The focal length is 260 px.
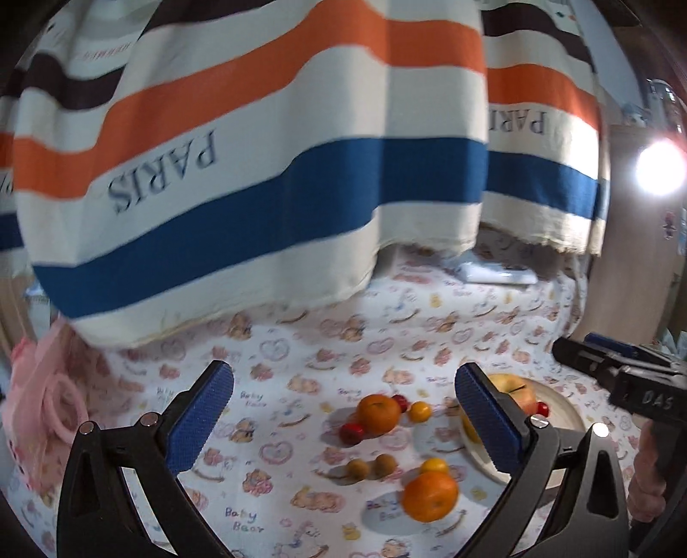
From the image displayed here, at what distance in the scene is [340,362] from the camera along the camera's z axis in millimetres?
337

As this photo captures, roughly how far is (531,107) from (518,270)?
0.241m

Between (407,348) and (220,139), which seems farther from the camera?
(407,348)

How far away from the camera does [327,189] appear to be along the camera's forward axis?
0.551ft

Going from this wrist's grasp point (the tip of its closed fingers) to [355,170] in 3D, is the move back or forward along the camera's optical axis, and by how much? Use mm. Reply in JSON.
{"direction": "forward", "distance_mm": 37}

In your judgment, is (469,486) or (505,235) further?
(505,235)

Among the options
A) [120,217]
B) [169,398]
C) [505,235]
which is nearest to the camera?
[120,217]

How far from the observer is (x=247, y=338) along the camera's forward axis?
0.294m

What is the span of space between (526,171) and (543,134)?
2.40 inches

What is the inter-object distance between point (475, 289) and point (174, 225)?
0.366 metres

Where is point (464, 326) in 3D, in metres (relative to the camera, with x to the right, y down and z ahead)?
(0.177, 0.057, 0.348)

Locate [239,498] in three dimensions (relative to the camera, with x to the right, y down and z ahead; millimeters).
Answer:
(-97, 202, 175)

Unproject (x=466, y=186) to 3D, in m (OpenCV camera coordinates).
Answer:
(0.115, -0.093, 0.214)

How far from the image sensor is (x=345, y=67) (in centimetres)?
13.9

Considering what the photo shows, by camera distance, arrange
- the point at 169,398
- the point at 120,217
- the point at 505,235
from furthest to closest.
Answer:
the point at 505,235 > the point at 169,398 > the point at 120,217

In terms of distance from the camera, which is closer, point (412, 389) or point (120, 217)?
point (120, 217)

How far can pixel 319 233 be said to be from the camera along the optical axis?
0.580ft

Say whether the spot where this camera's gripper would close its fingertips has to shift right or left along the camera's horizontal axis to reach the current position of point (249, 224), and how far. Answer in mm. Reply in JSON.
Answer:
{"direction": "left", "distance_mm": 79}

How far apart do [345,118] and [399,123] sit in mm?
85

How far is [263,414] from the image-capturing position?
28.7 cm

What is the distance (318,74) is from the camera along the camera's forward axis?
0.143 m

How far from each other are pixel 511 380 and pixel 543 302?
22.3cm

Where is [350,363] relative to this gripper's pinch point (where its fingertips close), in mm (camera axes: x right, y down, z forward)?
(11, 68, 211)

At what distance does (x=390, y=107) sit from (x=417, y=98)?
0.097 ft

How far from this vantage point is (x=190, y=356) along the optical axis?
284 mm

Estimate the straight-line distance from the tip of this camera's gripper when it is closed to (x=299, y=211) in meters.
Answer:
0.107

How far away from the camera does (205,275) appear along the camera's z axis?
8.61 inches
